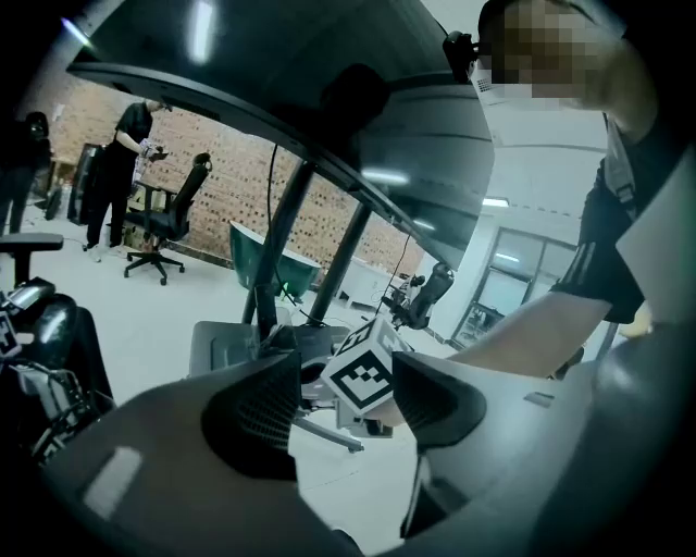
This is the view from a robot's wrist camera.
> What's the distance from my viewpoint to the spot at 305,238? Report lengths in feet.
8.0
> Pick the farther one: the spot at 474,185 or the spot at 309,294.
spot at 309,294
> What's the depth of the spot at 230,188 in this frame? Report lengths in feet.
5.7
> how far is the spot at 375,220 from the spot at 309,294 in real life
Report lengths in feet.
5.7
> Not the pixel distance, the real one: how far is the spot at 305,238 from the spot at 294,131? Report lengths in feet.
7.8
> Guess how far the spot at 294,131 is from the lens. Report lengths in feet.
0.6
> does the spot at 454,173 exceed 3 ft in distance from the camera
no
